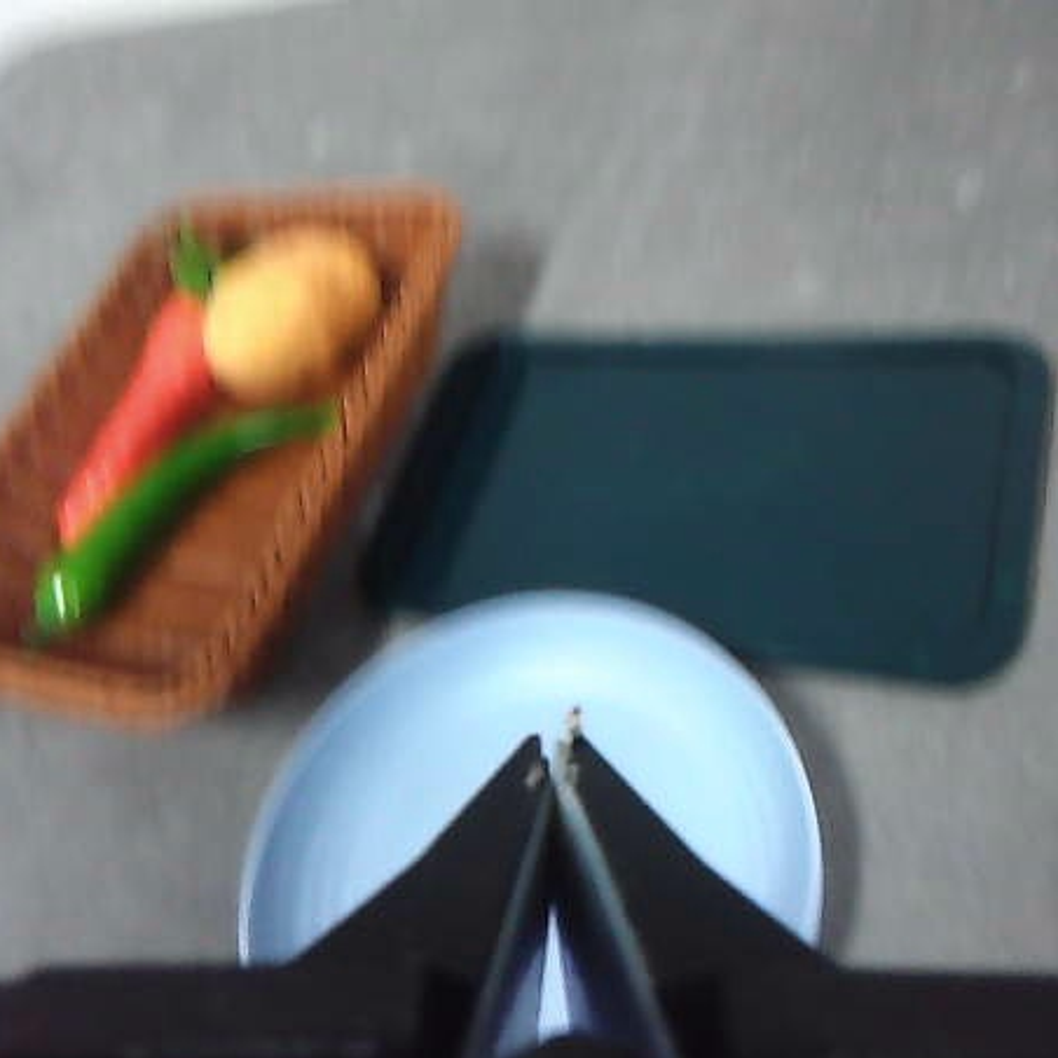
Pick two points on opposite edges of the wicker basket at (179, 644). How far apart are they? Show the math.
True size ≈ 28.2 cm
Opposite edges: (19, 701), (379, 190)
Apparent size = sqrt((379 - 19)^2 + (701 - 190)^2) = 625 px
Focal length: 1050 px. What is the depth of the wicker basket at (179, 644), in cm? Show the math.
Distance from the camera = focal length * true size / apparent size = 1050 * 28.2 / 625 = 47.4 cm
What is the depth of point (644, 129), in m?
0.585
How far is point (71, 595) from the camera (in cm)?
46.4
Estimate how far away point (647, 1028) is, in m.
0.077
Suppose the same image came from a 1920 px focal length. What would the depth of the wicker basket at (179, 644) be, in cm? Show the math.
Distance from the camera = focal length * true size / apparent size = 1920 * 28.2 / 625 = 86.6 cm
